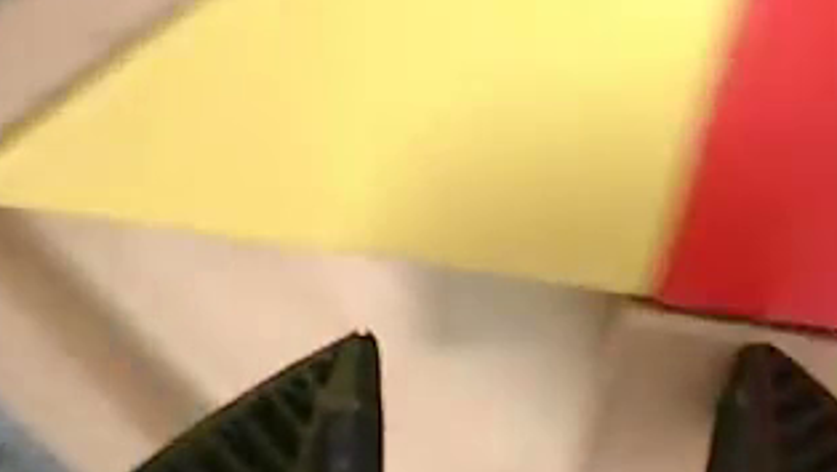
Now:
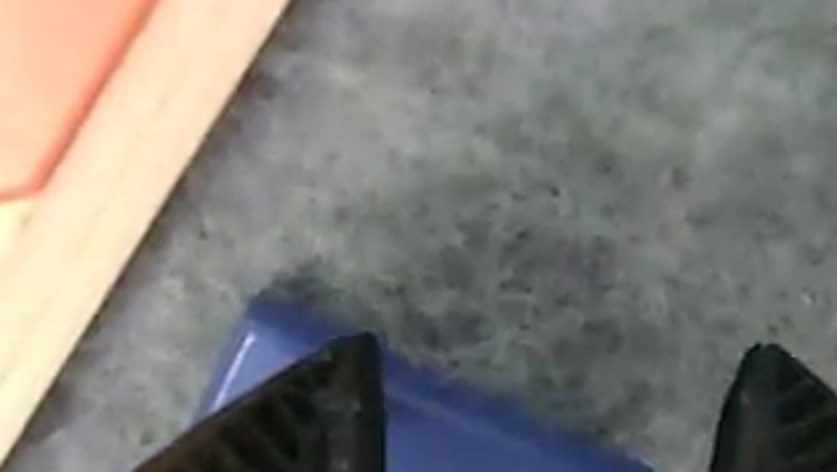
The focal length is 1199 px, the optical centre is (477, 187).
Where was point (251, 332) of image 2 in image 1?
out of view
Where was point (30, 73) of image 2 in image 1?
out of view
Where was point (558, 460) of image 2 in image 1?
out of view
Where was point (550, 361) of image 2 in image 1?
out of view
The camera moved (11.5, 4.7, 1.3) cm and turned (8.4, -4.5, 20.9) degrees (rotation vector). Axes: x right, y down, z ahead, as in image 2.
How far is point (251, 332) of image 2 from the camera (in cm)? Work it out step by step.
Same point in image 1: out of view, so can't triangulate
Estimated depth: about 12.4 cm
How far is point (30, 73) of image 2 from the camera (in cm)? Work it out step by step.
Same point in image 1: out of view, so can't triangulate
Estimated depth: about 11.0 cm
